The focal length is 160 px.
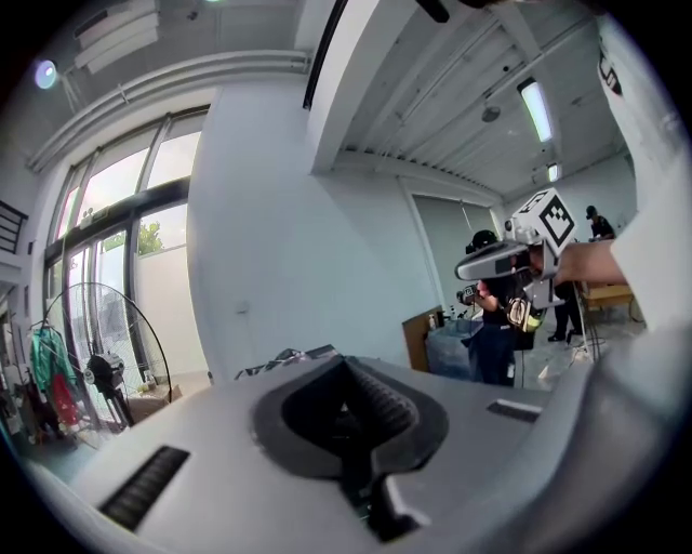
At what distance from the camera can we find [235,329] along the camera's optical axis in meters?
1.038

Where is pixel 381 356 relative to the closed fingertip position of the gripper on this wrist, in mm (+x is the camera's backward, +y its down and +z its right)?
(-1299, 685, 326)

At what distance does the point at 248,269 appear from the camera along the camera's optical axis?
113.5 cm

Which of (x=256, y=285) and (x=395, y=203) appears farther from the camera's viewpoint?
(x=395, y=203)

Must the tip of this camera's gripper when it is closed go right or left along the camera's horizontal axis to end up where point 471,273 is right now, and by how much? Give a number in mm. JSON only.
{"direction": "right", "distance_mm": 175}

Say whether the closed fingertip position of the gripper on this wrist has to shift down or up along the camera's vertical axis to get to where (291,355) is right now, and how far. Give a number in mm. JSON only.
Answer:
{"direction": "down", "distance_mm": 377}

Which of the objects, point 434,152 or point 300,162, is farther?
point 434,152

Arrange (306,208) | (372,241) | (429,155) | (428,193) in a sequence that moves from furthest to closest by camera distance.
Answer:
(428,193) → (429,155) → (372,241) → (306,208)

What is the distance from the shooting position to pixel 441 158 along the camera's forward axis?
6.020 ft

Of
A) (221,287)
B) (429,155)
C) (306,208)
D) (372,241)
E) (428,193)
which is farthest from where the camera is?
(428,193)

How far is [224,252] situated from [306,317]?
821 mm

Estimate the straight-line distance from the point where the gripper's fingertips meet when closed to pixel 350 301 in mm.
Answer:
1287

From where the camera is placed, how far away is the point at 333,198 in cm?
148.1

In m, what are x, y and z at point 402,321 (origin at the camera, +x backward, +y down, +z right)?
(-1.546, 0.448, 0.575)

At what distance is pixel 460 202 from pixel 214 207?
3.867 metres

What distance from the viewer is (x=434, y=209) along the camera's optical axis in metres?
2.315

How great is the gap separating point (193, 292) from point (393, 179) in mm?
2364

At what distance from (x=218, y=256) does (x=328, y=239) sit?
90.0cm

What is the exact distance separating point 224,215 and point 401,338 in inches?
76.60

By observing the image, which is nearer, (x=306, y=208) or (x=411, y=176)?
(x=306, y=208)

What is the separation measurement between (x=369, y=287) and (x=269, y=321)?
88.6cm

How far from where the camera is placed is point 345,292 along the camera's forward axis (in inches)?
54.37

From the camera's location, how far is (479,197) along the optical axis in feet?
9.872

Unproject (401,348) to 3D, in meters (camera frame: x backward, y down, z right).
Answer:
(-1.499, 0.716, 0.563)

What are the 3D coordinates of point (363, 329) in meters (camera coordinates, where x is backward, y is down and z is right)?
(-1.389, 0.461, 0.164)

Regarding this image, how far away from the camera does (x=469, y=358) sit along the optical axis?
1.057 m

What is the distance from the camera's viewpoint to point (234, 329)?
1.036 metres
